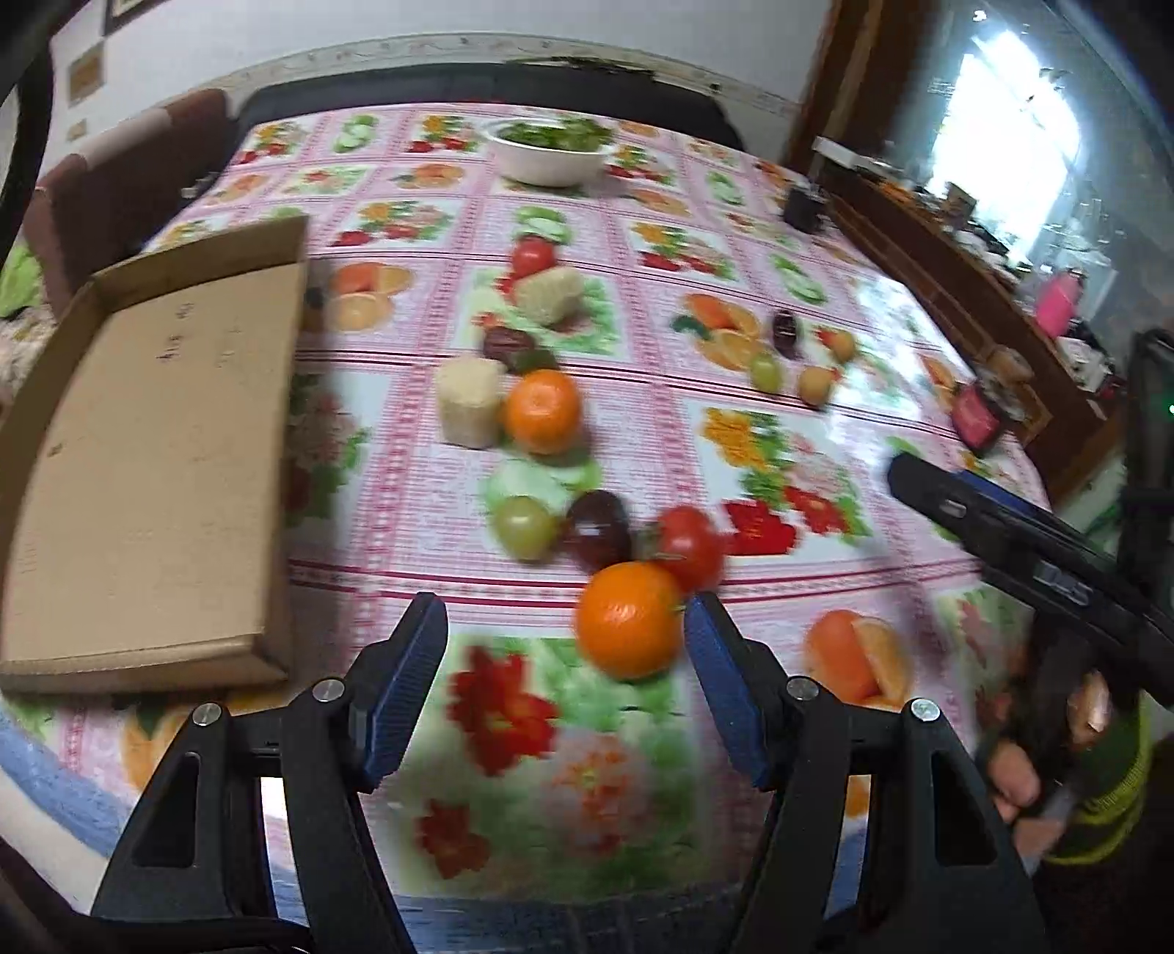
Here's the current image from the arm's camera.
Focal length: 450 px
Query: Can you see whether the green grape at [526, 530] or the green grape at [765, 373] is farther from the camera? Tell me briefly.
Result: The green grape at [765, 373], by depth.
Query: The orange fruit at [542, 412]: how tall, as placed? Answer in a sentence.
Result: It stands 1.2 inches high.
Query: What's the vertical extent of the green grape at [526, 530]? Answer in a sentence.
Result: I'd say 0.8 inches.
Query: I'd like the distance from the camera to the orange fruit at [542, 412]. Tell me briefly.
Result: Somewhere near 6.8 inches.
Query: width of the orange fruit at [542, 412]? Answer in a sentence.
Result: I'd say 1.2 inches.
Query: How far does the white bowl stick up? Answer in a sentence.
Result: I'd say 2.1 inches.
